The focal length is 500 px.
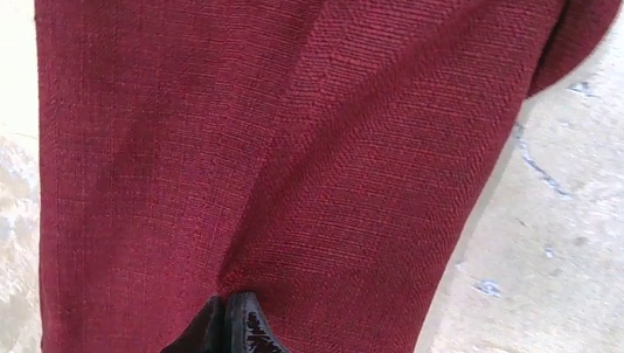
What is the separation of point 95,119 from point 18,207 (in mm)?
65

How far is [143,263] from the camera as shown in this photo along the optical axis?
203 mm

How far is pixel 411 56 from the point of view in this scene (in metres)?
0.150

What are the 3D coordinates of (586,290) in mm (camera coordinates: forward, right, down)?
(174, 91, 38)

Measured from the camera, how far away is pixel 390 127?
15.7cm

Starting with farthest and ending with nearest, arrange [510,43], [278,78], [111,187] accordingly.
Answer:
[111,187] > [278,78] > [510,43]

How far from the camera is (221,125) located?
0.590ft

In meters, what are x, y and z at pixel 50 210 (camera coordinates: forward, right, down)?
(0.198, -0.109, 0.014)

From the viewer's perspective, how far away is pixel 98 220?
19.8 centimetres

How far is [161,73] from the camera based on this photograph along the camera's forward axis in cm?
17.9

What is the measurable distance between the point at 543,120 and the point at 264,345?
11.3cm

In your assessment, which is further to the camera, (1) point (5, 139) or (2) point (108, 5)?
(1) point (5, 139)

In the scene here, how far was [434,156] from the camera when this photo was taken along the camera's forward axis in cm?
16.0

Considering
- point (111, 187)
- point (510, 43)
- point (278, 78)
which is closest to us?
point (510, 43)

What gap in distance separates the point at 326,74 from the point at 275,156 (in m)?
0.029

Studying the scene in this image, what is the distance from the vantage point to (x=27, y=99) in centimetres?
19.4

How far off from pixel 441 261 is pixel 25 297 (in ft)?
0.627

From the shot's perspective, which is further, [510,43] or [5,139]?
[5,139]

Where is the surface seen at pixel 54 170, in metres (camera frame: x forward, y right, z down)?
(0.193, -0.104, -0.003)

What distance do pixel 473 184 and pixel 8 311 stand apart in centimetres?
22.1

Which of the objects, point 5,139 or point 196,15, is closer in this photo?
point 196,15

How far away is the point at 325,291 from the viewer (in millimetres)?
166
